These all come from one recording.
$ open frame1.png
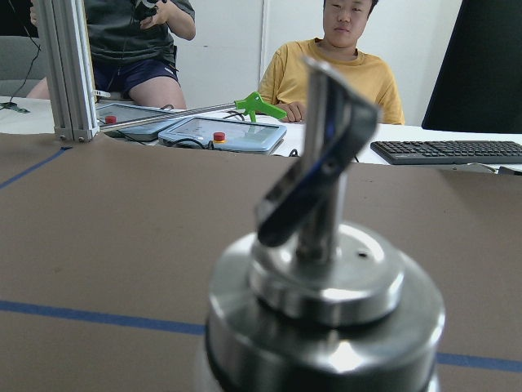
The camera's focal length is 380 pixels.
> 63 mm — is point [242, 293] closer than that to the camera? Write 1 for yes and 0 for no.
0
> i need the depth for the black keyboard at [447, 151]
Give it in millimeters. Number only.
972
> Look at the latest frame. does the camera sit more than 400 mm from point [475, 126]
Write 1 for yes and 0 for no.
1
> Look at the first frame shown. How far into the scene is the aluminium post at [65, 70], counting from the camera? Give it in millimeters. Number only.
590
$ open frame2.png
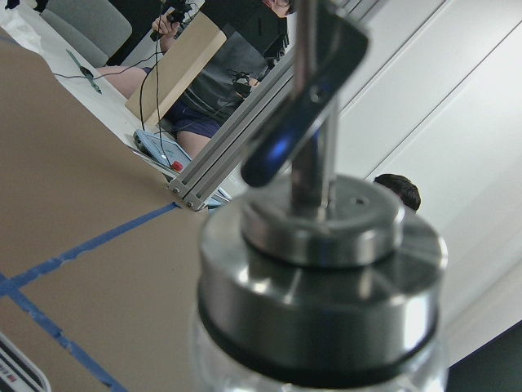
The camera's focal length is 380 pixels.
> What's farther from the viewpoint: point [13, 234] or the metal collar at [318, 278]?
point [13, 234]
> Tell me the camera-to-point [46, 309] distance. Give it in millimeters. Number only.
273
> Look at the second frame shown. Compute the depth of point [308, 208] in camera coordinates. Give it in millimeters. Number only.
143
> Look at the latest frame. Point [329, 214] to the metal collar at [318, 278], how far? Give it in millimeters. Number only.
25
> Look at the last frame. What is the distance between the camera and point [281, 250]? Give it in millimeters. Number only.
133
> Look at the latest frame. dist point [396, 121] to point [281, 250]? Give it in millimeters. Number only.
2473
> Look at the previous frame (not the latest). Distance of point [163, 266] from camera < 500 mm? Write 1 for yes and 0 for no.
1
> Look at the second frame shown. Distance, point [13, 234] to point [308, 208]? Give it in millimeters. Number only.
275
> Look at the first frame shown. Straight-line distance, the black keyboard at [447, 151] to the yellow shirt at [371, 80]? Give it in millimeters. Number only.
570
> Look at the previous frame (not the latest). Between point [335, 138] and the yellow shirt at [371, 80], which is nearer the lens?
point [335, 138]
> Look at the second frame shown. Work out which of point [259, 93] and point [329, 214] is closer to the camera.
point [329, 214]
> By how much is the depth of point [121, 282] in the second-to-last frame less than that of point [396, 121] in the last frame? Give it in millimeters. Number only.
2074
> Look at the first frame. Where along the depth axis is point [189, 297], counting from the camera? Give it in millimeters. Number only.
319
